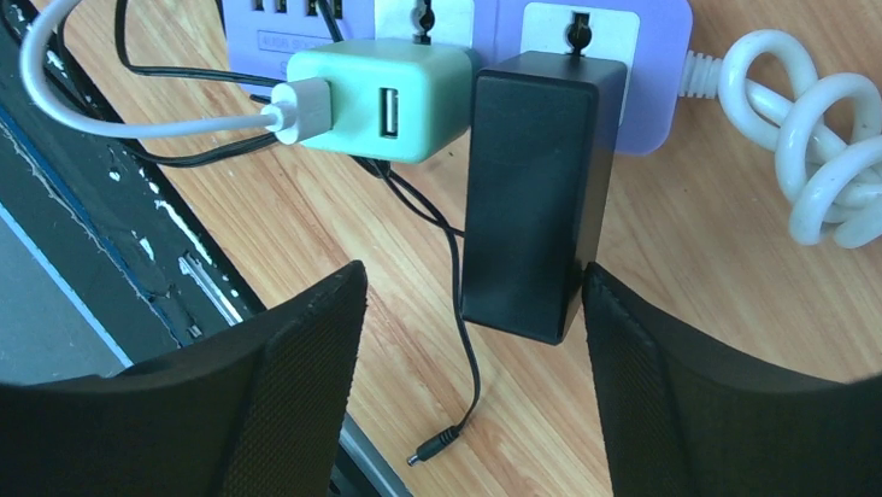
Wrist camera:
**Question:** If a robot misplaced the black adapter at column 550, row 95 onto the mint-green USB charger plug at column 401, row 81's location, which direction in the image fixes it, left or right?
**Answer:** right

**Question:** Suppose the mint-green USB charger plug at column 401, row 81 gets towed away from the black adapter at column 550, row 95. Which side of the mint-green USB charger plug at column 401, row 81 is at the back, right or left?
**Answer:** right

